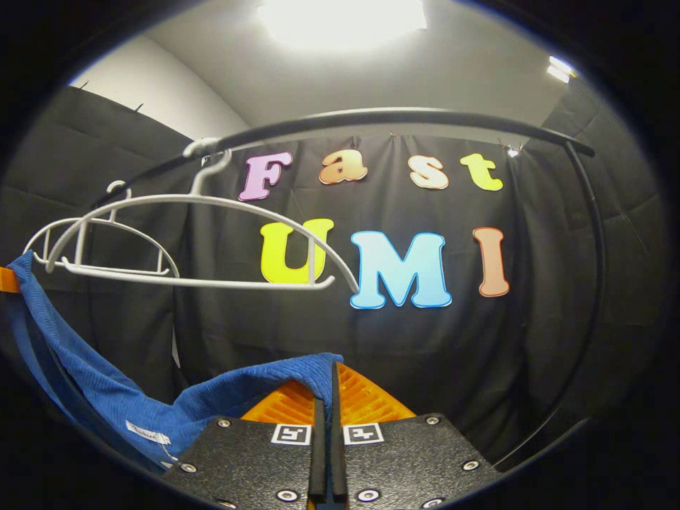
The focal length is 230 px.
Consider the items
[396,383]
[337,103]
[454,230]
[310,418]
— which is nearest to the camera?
[310,418]

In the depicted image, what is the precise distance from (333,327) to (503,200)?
0.98 m

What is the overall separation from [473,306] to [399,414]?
2.632ft

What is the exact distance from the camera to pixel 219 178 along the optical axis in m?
1.06

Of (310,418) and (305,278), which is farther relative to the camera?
(305,278)

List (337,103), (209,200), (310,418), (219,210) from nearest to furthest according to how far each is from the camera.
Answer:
(310,418)
(209,200)
(219,210)
(337,103)

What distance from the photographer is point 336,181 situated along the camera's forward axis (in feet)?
3.16

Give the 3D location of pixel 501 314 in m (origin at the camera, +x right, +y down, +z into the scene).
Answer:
(0.629, 0.255, 0.690)

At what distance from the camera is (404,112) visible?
0.16 meters

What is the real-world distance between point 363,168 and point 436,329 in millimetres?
815

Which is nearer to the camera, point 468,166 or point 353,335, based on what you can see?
point 353,335

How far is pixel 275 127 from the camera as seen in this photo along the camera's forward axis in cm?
18.7

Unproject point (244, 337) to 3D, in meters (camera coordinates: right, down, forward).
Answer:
(-0.360, 0.354, 0.753)

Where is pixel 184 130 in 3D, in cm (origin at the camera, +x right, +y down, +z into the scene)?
(-125.2, -118.2, 126.6)

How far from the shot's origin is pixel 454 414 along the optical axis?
1.958 feet

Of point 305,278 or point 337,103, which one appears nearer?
point 305,278

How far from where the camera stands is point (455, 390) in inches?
24.64

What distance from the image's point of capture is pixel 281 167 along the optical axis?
1.03 m

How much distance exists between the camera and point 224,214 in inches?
39.03

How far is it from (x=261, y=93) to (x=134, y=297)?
7.658 feet

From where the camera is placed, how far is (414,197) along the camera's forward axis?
89.1cm

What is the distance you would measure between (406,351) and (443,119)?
0.75 meters

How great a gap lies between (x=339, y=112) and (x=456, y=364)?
87.7cm
